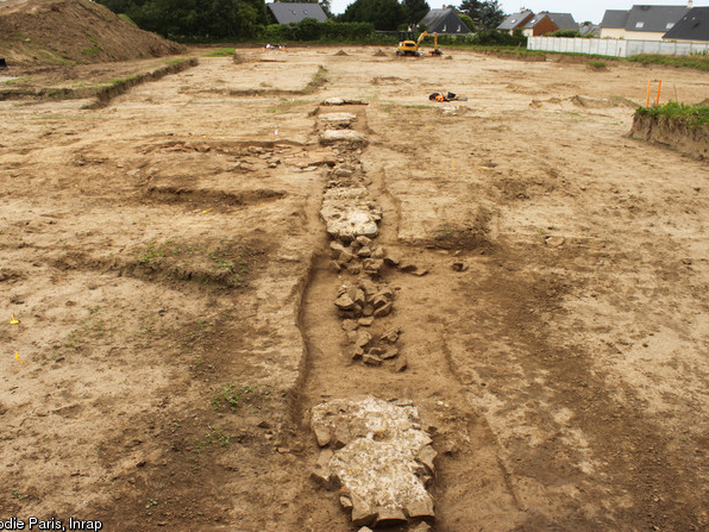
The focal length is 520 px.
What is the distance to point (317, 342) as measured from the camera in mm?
3770

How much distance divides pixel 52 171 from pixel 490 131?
7435 millimetres

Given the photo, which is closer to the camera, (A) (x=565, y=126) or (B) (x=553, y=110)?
(A) (x=565, y=126)

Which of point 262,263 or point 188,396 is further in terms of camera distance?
point 262,263

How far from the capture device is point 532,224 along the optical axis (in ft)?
18.8

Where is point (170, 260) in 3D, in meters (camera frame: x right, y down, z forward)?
(-1.57, -0.05, 4.45)

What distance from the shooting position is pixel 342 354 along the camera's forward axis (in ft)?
12.0

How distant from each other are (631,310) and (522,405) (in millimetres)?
1610

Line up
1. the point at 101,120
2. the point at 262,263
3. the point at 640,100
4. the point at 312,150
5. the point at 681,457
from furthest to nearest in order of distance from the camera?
the point at 640,100 > the point at 101,120 > the point at 312,150 > the point at 262,263 > the point at 681,457

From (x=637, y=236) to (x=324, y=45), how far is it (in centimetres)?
4225

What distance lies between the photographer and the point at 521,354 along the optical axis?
3597 mm

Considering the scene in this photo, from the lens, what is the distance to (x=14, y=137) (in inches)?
352

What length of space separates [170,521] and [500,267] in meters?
3.55

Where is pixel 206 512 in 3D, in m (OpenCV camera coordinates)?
(-0.67, 1.11, 2.34)

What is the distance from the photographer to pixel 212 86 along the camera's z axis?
1596cm

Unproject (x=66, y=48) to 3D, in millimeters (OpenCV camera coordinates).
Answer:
(-12137, -9159, 21857)

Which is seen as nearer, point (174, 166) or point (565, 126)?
point (174, 166)

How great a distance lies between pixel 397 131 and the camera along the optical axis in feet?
32.1

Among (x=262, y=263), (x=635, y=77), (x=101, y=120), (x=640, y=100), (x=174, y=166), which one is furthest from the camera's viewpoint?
(x=635, y=77)

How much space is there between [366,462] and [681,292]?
3310mm

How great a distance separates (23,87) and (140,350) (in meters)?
13.4

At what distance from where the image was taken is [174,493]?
2.41 m

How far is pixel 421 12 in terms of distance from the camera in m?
63.1
